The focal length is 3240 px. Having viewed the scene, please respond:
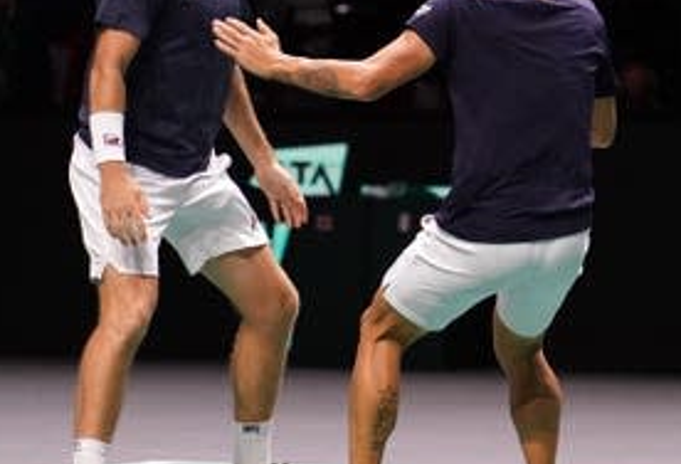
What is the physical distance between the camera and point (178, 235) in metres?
10.2

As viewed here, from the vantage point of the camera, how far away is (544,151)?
9.46 metres

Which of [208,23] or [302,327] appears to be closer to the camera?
[208,23]

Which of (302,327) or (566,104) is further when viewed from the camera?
(302,327)

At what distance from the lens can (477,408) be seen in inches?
592

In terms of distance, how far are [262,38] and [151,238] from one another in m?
0.75

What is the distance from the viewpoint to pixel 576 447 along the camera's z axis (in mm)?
13383

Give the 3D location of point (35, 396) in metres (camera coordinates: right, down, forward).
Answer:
(-1.46, 0.78, 15.56)

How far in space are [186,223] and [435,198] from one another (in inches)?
265

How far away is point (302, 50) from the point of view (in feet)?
58.7

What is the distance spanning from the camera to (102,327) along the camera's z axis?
31.8ft

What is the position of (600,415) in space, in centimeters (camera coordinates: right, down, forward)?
(118, 83, 1470)

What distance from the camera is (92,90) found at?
31.4 feet

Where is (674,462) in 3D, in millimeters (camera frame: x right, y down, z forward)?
(1324, 913, 12856)

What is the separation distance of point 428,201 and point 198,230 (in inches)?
263

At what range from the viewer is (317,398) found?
15425 mm

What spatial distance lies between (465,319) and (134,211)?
7.55 m

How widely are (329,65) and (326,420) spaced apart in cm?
538

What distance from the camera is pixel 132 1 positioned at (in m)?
9.65

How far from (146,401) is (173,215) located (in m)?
5.34
